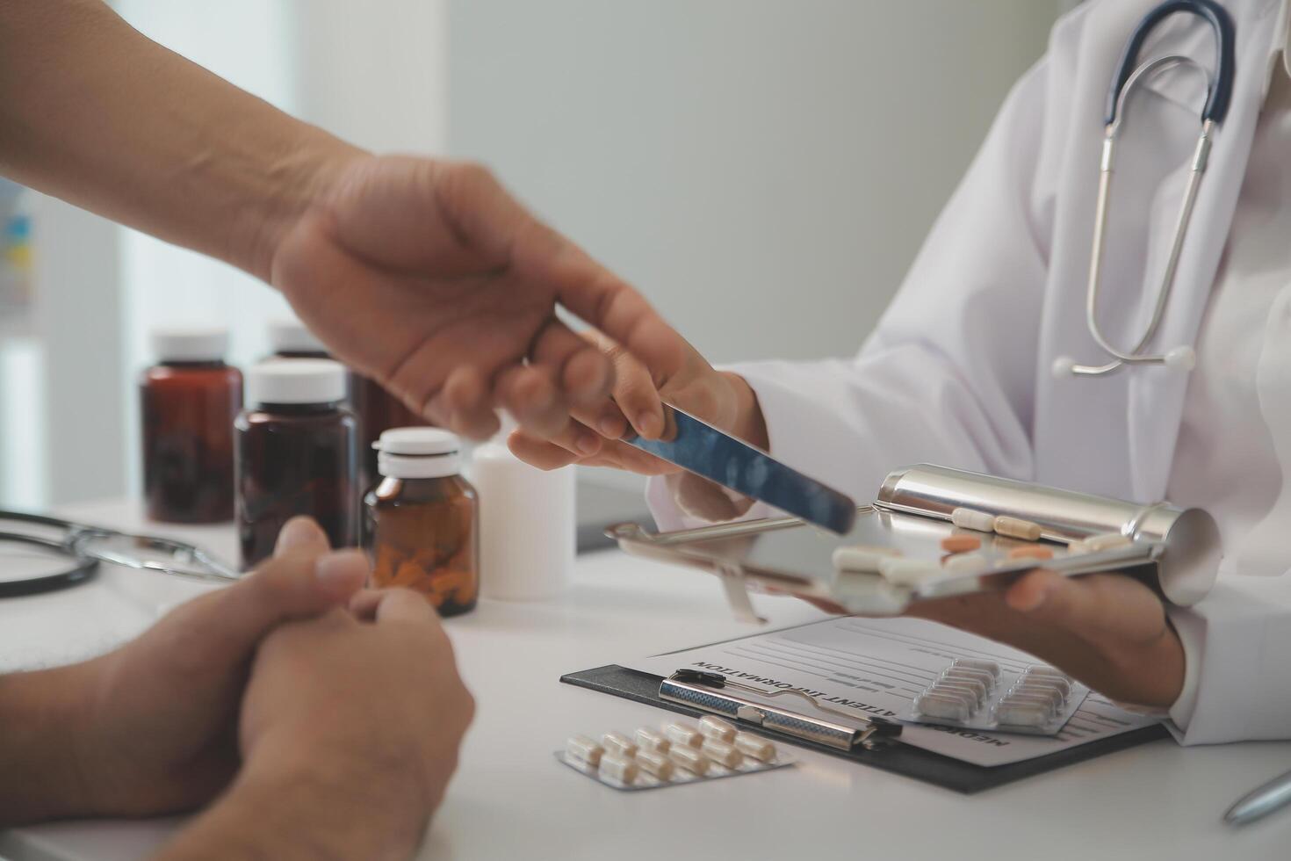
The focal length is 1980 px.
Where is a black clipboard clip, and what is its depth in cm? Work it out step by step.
Pixel: (772, 715)
Edge pixels: (661, 682), (893, 739)
Span in pixels = sqrt((893 - 661)**2 + (739 - 682)**2) = 239 px
Physical span ~ 9.9 cm
Depth = focal length * physical span / span in pixels = 1980 * 9.9 / 239 = 82.0 cm
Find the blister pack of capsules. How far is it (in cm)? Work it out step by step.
Pixel: (673, 754)
Edge pixels: (559, 759), (791, 754)
Span in pixels = sqrt((791 - 559)**2 + (759 - 754)**2) = 232 px
Physical span ~ 9.1 cm
Depth = focal length * physical span / span in pixels = 1980 * 9.1 / 232 = 77.7 cm
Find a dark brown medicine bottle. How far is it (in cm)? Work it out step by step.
Pixel: (294, 454)
Edge pixels: (269, 555), (302, 359)
Span in pixels = sqrt((302 - 269)**2 + (555 - 359)**2) = 199 px
Physical span ~ 11.2 cm
Depth = focal length * physical span / span in pixels = 1980 * 11.2 / 199 = 111.4 cm
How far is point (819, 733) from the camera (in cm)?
80.0
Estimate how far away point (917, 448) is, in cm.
110.6
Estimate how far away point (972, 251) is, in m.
1.22
